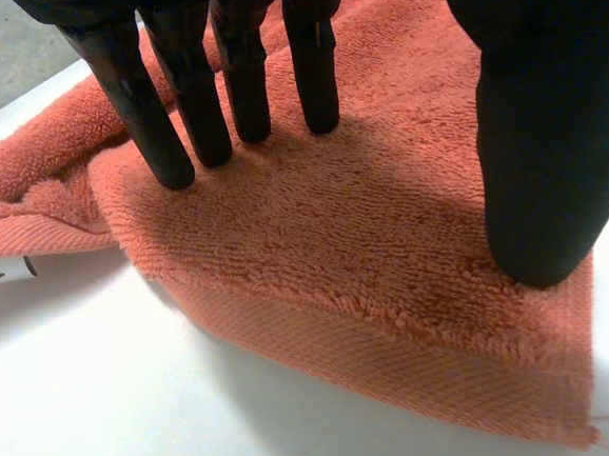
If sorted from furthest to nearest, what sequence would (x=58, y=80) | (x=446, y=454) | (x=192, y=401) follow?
(x=58, y=80) > (x=192, y=401) > (x=446, y=454)

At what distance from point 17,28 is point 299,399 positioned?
0.742 m

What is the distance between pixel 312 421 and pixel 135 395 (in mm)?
57

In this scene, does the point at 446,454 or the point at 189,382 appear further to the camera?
the point at 189,382

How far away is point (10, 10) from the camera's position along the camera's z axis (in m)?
0.610

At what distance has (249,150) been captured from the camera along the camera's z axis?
0.518 ft

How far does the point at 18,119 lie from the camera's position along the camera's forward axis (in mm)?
517

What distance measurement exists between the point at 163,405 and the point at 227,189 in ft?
0.236

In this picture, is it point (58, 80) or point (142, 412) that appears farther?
point (58, 80)

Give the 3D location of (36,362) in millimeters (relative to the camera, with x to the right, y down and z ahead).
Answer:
(-97, 49, 150)

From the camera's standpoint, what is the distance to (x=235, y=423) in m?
0.113

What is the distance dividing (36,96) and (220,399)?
63.8cm

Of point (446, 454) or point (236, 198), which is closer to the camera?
point (446, 454)

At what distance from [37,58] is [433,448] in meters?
0.771

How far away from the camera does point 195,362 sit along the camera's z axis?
131 mm

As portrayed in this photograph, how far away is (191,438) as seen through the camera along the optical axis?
0.114m

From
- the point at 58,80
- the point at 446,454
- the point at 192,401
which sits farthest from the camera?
the point at 58,80

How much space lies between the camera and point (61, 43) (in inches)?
25.88

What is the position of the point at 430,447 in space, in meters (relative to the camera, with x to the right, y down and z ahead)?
(0.030, 0.053, 0.098)

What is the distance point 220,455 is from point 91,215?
0.351ft

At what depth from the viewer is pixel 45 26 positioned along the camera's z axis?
0.640m

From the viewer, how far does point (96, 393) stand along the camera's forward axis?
133mm

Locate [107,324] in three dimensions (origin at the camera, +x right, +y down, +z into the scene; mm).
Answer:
(-72, 35, 151)
